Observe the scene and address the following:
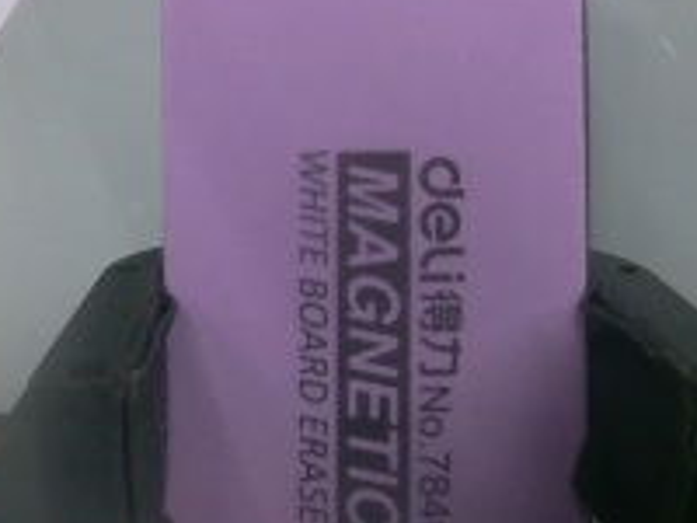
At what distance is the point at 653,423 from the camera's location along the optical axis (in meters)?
0.076

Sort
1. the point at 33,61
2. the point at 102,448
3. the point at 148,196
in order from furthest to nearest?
the point at 33,61 > the point at 148,196 > the point at 102,448

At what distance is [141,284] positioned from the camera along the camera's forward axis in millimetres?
90

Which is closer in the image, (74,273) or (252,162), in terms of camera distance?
(252,162)

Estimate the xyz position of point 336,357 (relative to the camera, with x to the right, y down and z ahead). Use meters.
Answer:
(-0.002, 0.011, 0.088)

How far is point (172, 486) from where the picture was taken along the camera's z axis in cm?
8.9

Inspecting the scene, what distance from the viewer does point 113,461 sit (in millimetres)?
71

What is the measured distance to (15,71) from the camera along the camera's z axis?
18.9 cm

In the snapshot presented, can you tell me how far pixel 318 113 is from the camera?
0.287 ft

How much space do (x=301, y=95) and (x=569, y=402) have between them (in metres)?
0.046

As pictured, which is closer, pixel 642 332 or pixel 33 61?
pixel 642 332

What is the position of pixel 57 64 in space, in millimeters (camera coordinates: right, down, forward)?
(-70, -48, 178)

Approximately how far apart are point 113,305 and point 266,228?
0.020 meters

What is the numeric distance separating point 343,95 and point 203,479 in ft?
0.156

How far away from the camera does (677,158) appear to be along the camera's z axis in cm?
11.5

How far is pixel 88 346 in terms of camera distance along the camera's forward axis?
0.076 meters

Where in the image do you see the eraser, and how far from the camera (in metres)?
(371, 242), 0.087 metres
